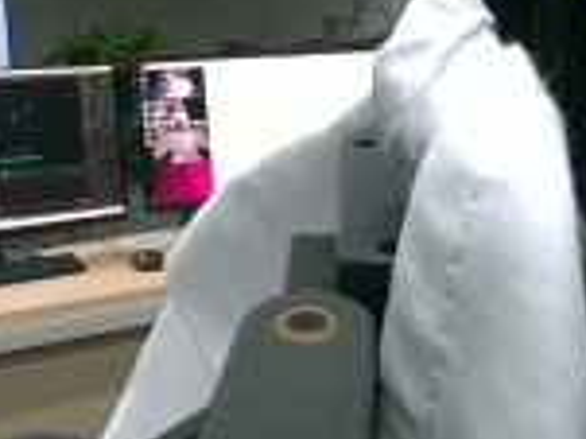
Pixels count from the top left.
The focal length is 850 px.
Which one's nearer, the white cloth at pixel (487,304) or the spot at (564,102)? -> white cloth at pixel (487,304)
